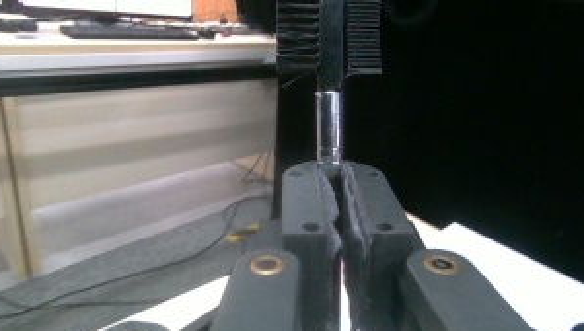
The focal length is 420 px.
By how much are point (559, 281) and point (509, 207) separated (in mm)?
691

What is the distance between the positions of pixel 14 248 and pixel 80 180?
0.280 meters

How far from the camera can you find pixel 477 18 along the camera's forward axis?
1.104 m

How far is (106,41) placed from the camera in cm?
126.8

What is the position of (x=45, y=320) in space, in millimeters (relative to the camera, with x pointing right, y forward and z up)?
(-719, 1217, -452)

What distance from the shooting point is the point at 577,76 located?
961 mm

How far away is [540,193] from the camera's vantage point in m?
1.062

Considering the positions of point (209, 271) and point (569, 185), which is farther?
point (209, 271)

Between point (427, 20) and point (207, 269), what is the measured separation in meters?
1.104

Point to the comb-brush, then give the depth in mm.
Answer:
(329, 20), 116 mm

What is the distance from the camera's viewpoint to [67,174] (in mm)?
1318

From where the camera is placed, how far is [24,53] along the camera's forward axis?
107.1 centimetres

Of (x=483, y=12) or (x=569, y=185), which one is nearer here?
(x=569, y=185)

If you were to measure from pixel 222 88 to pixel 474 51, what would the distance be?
3.008 ft

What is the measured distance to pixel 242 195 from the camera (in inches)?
80.85

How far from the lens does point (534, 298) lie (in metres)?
0.452

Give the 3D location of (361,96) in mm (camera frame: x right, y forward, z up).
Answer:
(225, 1383, 225)

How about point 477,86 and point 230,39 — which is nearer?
point 477,86
